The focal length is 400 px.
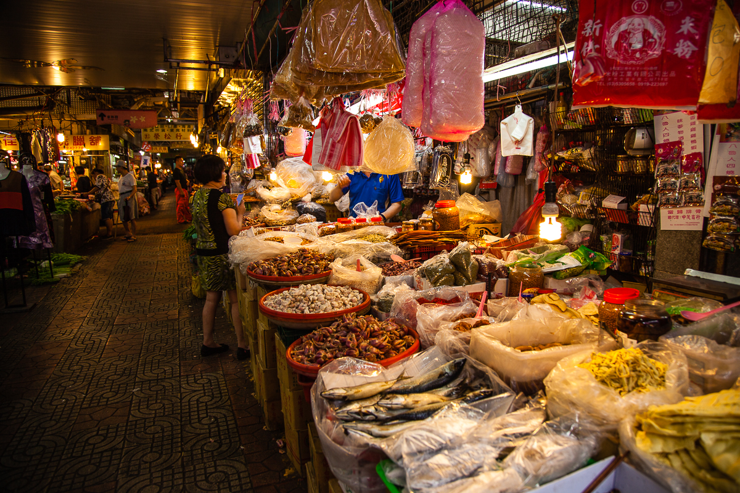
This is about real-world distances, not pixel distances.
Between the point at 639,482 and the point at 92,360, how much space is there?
16.3ft

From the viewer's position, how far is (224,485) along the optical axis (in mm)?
2586

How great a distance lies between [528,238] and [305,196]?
4.29m

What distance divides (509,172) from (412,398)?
4.03 meters

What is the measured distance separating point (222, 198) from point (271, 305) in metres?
1.85

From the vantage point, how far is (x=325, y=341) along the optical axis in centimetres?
226

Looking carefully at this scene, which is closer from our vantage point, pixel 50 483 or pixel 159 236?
pixel 50 483

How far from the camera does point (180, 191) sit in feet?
46.9

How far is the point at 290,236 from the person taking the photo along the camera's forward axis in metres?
4.65

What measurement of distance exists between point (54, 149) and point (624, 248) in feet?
52.3

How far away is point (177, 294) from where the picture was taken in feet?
22.4

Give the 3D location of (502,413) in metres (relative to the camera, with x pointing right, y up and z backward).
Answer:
(0.51, -0.64, -1.54)

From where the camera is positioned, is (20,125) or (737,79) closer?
(737,79)

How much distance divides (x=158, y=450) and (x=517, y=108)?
4.67m

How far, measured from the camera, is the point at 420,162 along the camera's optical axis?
18.8 feet

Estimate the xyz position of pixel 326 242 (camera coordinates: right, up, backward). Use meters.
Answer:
(-0.47, 0.04, -4.34)

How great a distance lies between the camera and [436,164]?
16.9 feet

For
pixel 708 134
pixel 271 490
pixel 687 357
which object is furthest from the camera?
pixel 708 134

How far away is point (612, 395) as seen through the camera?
137 centimetres

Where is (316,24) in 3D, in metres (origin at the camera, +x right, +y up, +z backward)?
(-0.34, 1.41, -2.56)

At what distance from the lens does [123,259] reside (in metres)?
9.62

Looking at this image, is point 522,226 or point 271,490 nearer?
point 271,490

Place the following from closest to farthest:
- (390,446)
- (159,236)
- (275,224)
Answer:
(390,446), (275,224), (159,236)
